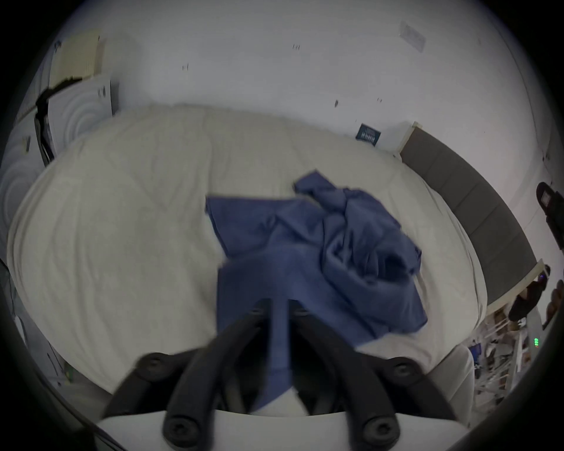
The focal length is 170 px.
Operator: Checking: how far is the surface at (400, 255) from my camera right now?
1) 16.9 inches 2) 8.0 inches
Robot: 2
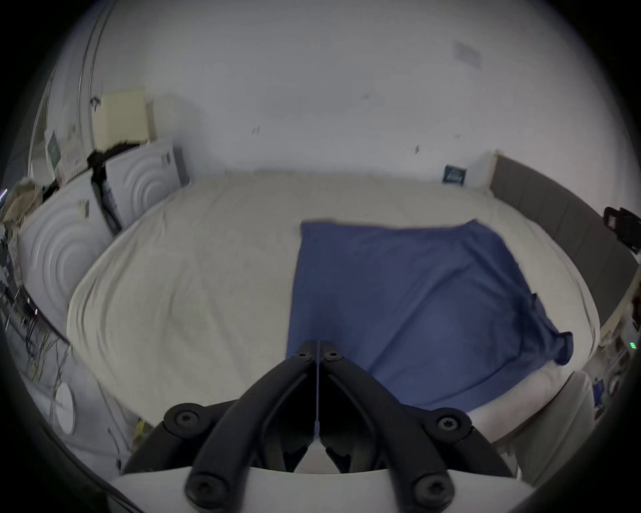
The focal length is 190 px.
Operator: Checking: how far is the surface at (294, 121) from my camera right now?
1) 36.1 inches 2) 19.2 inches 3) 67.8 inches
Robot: 1
